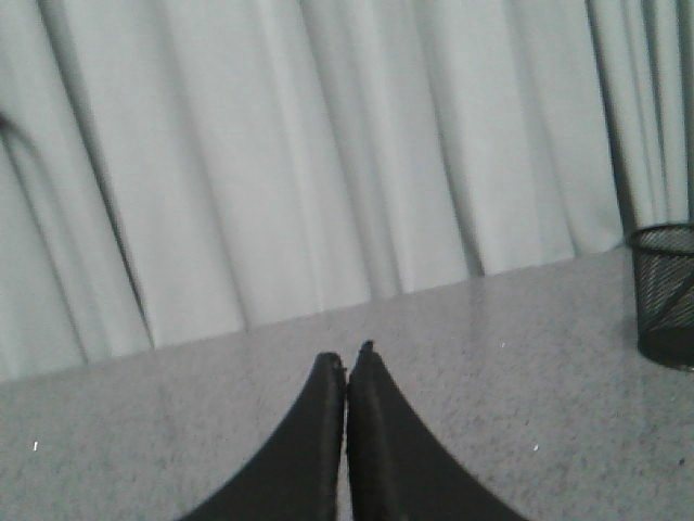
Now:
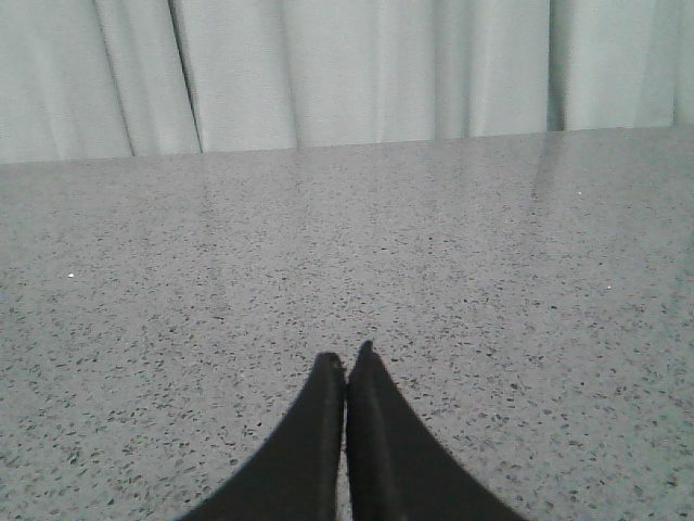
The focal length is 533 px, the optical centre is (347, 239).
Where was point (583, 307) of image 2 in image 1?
[515, 474]
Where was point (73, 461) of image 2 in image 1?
out of view
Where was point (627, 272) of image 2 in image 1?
[549, 428]
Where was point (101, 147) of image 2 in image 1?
[53, 360]
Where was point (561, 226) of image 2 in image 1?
[489, 383]
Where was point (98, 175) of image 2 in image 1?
[51, 392]
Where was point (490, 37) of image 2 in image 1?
[403, 209]
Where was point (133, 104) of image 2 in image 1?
[84, 315]
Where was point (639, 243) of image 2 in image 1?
[557, 393]
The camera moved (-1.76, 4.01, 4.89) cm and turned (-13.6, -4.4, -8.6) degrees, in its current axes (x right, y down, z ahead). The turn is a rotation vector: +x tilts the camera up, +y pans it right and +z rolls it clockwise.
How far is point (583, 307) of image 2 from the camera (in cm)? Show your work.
Same point in image 1: (515, 474)
Lens distortion: small
With the camera's turn undone = (515, 474) rotated by (13.6, 4.4, 8.6) degrees = (520, 363)
Parallax in x = 520 - 583 = -63 px
Pixels from centre = 520 - 347 = 173 px
Depth = (focal length * move right - pixels from centre * move ahead) / parallax = (533 * (-1.76) - 173 * 4.89) / (-63) = (-938.08 - 845.97) / (-63) = -1784.05 / (-63) = 28.3 cm
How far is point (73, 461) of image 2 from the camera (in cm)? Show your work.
Same point in image 1: out of view, so can't triangulate
Estimated depth ~ 20.4 cm
